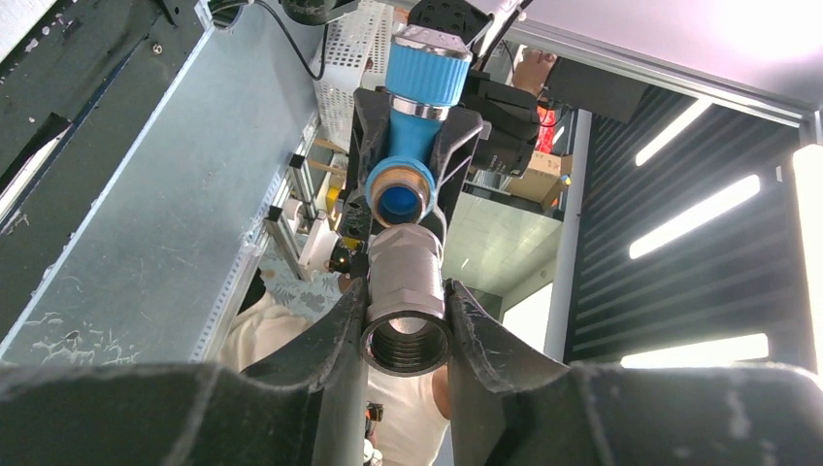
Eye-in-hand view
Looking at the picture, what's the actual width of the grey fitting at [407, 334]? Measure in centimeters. about 2.1 cm
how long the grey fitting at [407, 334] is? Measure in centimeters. about 4.9 cm
